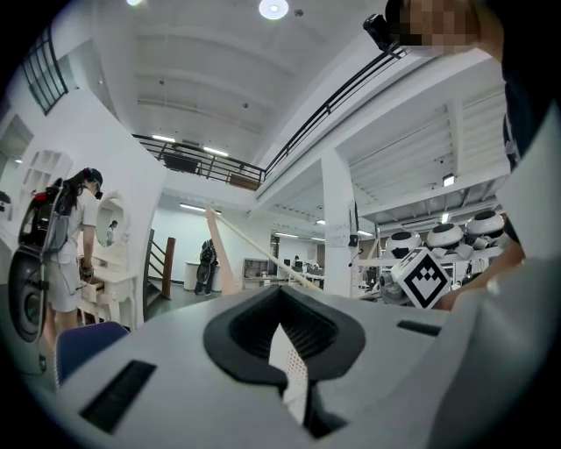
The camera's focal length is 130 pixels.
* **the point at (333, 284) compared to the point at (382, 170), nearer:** The point at (333, 284).
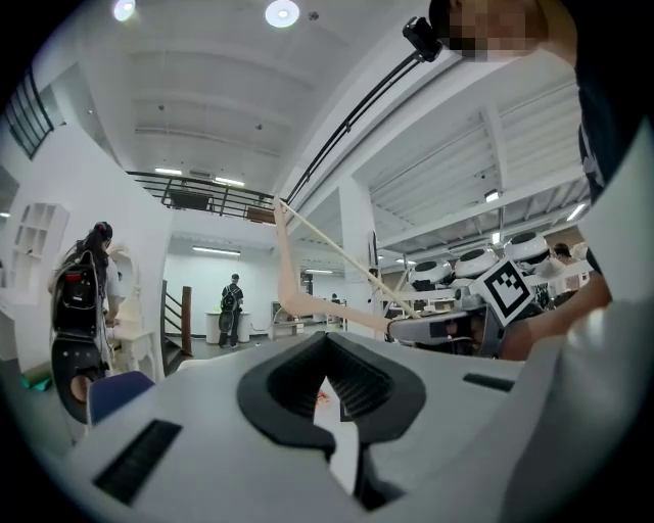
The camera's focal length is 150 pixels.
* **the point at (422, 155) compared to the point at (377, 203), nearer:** The point at (422, 155).
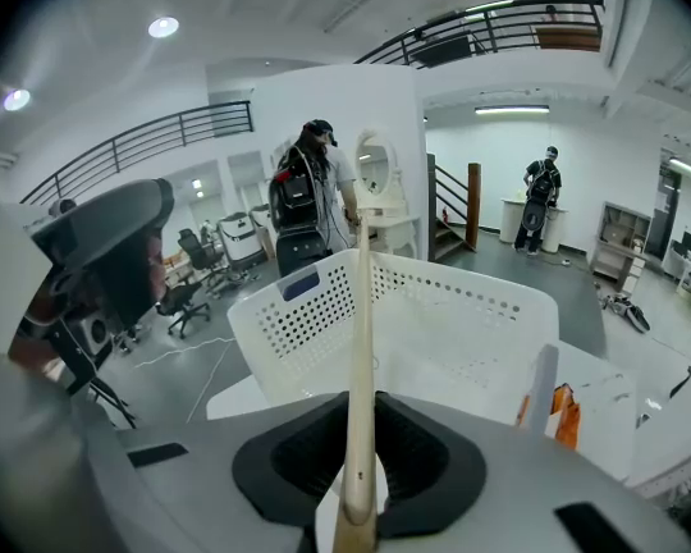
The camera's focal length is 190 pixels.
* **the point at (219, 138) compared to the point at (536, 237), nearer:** The point at (536, 237).
